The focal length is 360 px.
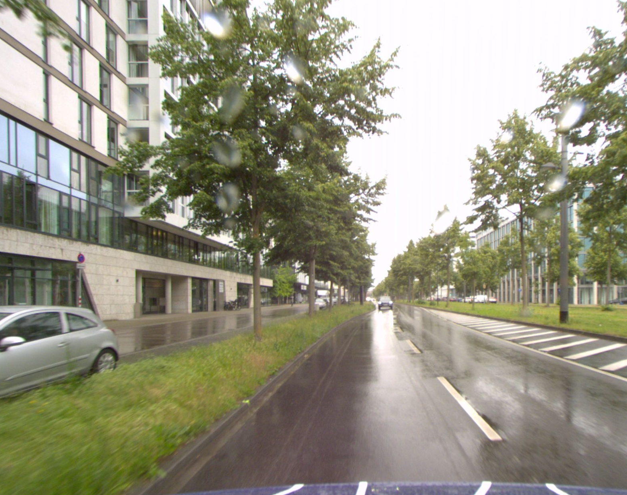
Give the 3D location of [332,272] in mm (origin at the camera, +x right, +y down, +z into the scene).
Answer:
(1697, 1988, 28273)

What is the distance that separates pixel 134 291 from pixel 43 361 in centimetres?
2265

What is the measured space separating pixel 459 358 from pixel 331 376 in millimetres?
3893

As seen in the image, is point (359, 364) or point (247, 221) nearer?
point (359, 364)

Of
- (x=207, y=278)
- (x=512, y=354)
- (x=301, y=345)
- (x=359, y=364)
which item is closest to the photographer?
(x=359, y=364)

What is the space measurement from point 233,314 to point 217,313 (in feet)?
5.53

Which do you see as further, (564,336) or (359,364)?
(564,336)

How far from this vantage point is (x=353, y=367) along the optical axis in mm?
8090

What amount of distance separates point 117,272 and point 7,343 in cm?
2099

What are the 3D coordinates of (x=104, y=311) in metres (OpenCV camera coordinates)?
(-12.52, 4.08, 24.09)

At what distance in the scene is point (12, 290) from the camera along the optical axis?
61.8 feet

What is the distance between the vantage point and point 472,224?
69.7 ft

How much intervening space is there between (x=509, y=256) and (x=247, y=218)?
47372 millimetres

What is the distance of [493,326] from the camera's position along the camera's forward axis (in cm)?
1757

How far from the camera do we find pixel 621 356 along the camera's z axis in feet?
26.7

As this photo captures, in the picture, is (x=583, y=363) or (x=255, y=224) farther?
(x=255, y=224)

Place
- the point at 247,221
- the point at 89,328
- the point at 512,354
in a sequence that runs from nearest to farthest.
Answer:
the point at 89,328 < the point at 512,354 < the point at 247,221

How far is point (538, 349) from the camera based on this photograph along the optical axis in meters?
9.92

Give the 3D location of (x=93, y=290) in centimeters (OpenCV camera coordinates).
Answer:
(-1265, 271, 2338)

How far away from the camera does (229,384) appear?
5986mm

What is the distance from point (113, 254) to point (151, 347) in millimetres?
14222

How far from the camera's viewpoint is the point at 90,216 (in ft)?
79.8

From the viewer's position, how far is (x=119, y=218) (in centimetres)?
2677
